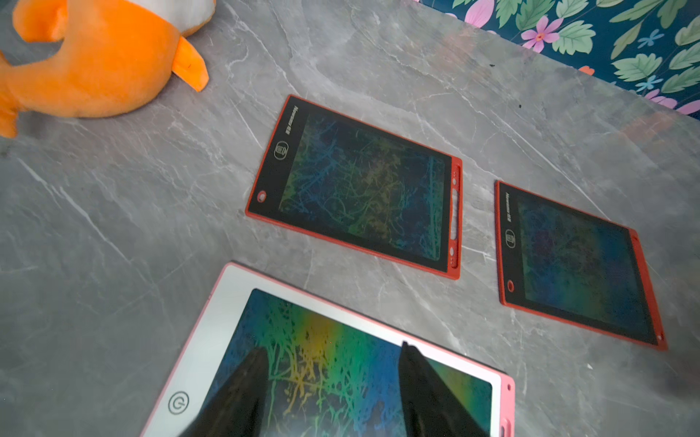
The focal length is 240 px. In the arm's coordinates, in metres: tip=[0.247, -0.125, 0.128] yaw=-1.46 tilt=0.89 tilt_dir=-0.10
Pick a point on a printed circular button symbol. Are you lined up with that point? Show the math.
Printed circular button symbol: at (178, 402)
Where the gripper would land, going straight down: (308, 341)
Offset right in the picture ≈ -0.088 m
Offset up in the picture ≈ -0.035 m
Picture right, in the arm's axes = (cos(yaw), sin(yaw)) = (cos(-1.46), sin(-1.46)) = (0.111, -0.994)
Picture up, in the arm's axes = (-sin(yaw), cos(yaw)) = (0.994, 0.111)
Move = offset right · picture right + offset up · picture up = -0.088 · (0.111, -0.994) + (-0.035) · (0.994, 0.111) = (-0.045, 0.084) m
New position = tip + move = (0.247, -0.125) + (-0.045, 0.084) = (0.202, -0.041) m
Length of the move = √((-0.045)² + 0.084²) = 0.095 m
Lined up (within 0.02 m)? 0.095 ≥ 0.02, so no
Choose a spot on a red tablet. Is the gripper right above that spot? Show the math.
Red tablet: at (353, 185)
Where the gripper would land, going straight down: (308, 341)
Offset right in the picture ≈ 0.041 m
Offset up in the picture ≈ 0.139 m
Picture right, in the arm's axes = (cos(yaw), sin(yaw)) = (cos(-1.46), sin(-1.46)) = (0.111, -0.994)
Picture up, in the arm's axes = (-sin(yaw), cos(yaw)) = (0.994, 0.111)
Move = offset right · picture right + offset up · picture up = 0.041 · (0.111, -0.994) + 0.139 · (0.994, 0.111) = (0.143, -0.025) m
New position = tip + move = (0.247, -0.125) + (0.143, -0.025) = (0.390, -0.150) m
Length of the move = √(0.143² + (-0.025)²) = 0.145 m
Lined up (within 0.02 m)? 0.145 ≥ 0.02, so no
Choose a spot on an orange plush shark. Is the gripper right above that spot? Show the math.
Orange plush shark: at (125, 46)
Where the gripper would land, going straight down: (308, 341)
Offset right in the picture ≈ -0.167 m
Offset up in the picture ≈ 0.212 m
Picture right, in the arm's axes = (cos(yaw), sin(yaw)) = (cos(-1.46), sin(-1.46)) = (0.111, -0.994)
Picture up, in the arm's axes = (-sin(yaw), cos(yaw)) = (0.994, 0.111)
Move = offset right · picture right + offset up · picture up = -0.167 · (0.111, -0.994) + 0.212 · (0.994, 0.111) = (0.192, 0.190) m
New position = tip + move = (0.247, -0.125) + (0.192, 0.190) = (0.439, 0.065) m
Length of the move = √(0.192² + 0.190²) = 0.270 m
Lined up (within 0.02 m)? 0.270 ≥ 0.02, so no
